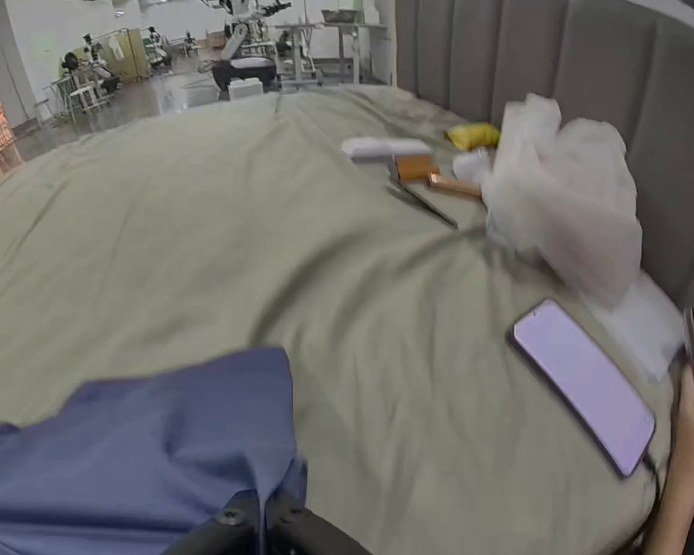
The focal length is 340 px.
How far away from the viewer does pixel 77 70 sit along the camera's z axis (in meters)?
3.928

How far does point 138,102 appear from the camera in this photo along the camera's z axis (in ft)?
12.621

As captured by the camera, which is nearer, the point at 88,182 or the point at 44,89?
the point at 88,182

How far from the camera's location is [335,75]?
4.039m

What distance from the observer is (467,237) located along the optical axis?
1.275 ft

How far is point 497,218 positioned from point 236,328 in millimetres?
301

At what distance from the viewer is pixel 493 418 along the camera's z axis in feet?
0.726

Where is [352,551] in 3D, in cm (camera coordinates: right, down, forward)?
(0.5, 6.1, 6.1)

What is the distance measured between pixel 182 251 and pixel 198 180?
188 mm

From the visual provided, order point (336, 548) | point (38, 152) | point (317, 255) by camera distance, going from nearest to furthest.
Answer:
point (336, 548) < point (317, 255) < point (38, 152)

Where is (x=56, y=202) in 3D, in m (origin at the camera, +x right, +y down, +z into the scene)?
(-0.515, -0.172, 0.466)

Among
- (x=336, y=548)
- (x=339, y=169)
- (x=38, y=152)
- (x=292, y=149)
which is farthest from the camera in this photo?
(x=38, y=152)

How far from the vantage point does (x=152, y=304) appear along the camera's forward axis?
28.0 centimetres

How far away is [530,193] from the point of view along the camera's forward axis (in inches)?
12.62

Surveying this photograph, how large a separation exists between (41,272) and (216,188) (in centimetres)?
26.8

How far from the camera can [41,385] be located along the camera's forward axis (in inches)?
7.85

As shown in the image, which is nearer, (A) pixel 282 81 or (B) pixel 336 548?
(B) pixel 336 548

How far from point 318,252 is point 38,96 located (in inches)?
294.63

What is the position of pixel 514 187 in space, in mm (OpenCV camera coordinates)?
(177, -99, 332)

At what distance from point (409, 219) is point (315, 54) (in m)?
5.136

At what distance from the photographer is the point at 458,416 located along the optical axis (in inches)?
8.67

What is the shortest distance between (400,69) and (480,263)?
2.845 feet

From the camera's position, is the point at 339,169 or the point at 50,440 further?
the point at 339,169
